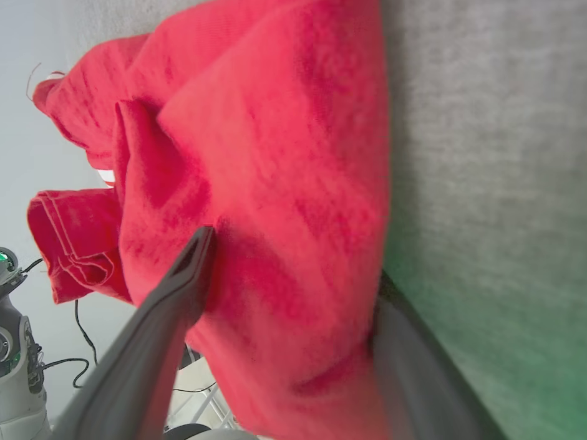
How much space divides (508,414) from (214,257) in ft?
0.29

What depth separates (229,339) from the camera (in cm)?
9.7

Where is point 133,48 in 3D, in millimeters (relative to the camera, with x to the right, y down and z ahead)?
(-69, -75, 126)

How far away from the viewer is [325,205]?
0.07 metres

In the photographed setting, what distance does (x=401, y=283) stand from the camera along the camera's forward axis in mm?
82

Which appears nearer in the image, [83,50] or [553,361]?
[553,361]

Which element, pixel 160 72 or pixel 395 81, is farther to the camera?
pixel 160 72

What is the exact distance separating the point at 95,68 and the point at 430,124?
15.6cm

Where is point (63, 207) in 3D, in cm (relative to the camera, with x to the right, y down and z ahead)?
(-13.2, -0.7, 16.6)

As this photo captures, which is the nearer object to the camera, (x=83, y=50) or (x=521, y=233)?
(x=521, y=233)

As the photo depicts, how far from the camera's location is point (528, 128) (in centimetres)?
5.1

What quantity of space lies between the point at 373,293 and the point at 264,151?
46 mm

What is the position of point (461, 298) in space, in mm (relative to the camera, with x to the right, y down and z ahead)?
(38, 18, 72)

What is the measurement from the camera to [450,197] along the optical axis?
6.4 centimetres

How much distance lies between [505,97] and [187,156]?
0.11 m

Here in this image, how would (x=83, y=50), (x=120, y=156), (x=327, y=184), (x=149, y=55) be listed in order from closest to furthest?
(x=327, y=184), (x=149, y=55), (x=120, y=156), (x=83, y=50)

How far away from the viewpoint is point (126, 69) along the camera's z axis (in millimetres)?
130

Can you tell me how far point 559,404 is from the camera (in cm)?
6.5

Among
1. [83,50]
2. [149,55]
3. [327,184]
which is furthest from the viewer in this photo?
[83,50]

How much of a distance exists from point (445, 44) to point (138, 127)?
0.394 ft

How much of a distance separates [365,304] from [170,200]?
8.8 centimetres

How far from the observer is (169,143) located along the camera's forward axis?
130 mm

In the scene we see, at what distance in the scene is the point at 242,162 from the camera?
9.0 centimetres
